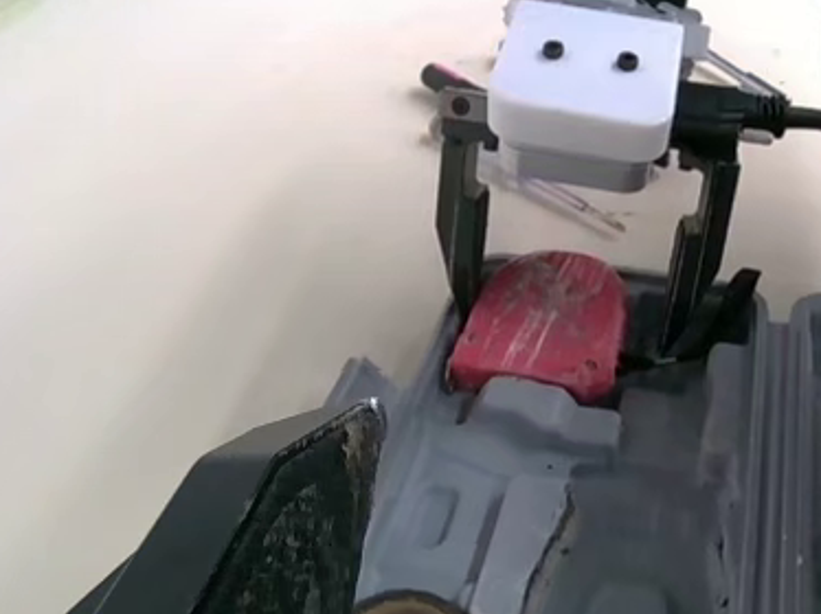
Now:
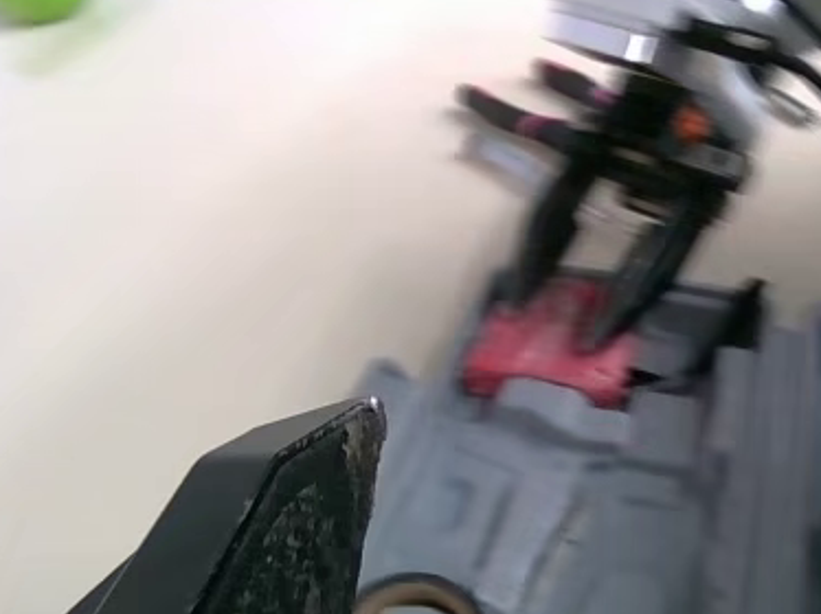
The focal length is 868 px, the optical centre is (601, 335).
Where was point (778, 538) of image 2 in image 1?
[782, 545]
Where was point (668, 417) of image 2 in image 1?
[661, 417]
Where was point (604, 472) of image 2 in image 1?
[597, 476]
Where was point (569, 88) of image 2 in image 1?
hidden
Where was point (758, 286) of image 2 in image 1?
[754, 278]
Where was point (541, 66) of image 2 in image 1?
hidden
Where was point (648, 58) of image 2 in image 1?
moved
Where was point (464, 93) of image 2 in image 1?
[427, 73]
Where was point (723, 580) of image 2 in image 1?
[729, 590]
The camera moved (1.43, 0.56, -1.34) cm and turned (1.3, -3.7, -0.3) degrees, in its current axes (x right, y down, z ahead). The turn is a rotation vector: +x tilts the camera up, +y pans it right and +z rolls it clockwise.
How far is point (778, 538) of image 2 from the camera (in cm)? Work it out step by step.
Match in image 1: (782, 545)
Lens distortion: small
Without the rotation = (782, 545) rotated by (-1.3, 3.7, 0.3) degrees = (841, 571)
Disparity in x = 841 − 778 = 63 px
Pixels from centre = 841 − 601 = 240 px
Depth = (focal length × move right − pixels from centre × move ahead) ÷ disparity = (868 × 1.43 − 240 × (-1.34)) ÷ 63 = (1241.24 − (-321.6)) ÷ 63 = 1562.84 ÷ 63 = 24.8 cm
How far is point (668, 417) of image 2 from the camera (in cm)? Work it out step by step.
Match in image 1: (661, 417)
Lens distortion: small
Without the rotation = (661, 417) rotated by (-1.3, 3.7, 0.3) degrees = (717, 438)
Disparity in x = 717 − 668 = 49 px
Pixels from centre = 717 − 601 = 116 px
Depth = (focal length × move right − pixels from centre × move ahead) ÷ disparity = (868 × 1.43 − 116 × (-1.34)) ÷ 49 = (1241.24 − (-155.44)) ÷ 49 = 1396.68 ÷ 49 = 28.5 cm
